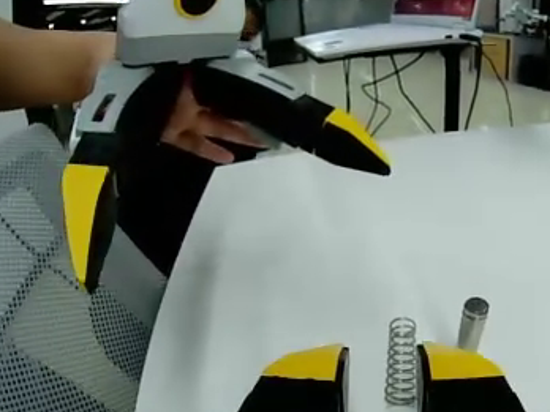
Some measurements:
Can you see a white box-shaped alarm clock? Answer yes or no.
No
